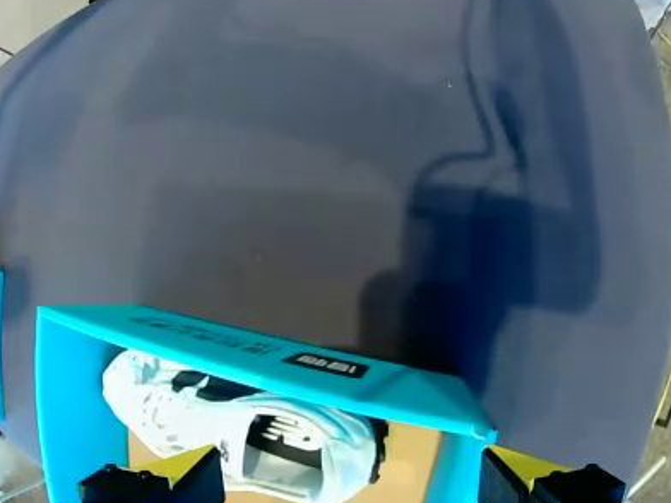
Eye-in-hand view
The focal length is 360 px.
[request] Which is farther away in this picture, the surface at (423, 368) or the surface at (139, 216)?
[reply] surface at (139, 216)
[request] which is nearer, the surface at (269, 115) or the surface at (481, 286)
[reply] surface at (481, 286)
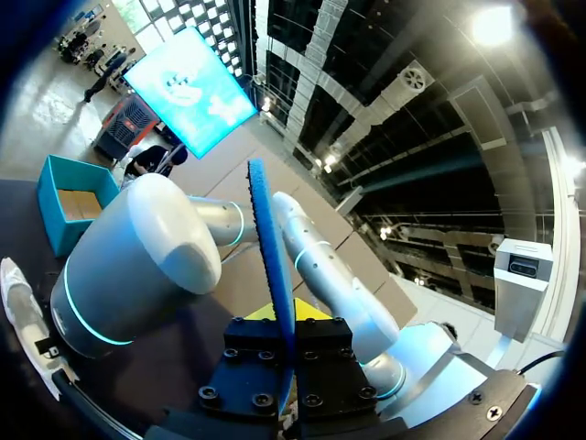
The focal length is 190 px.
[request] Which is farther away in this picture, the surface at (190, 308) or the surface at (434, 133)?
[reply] surface at (434, 133)
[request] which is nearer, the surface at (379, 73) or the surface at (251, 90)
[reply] surface at (379, 73)
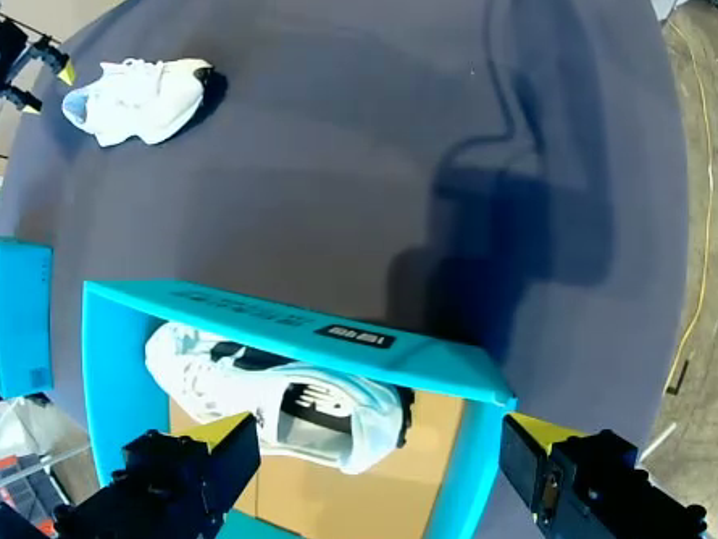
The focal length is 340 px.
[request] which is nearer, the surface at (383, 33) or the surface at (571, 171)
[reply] surface at (571, 171)
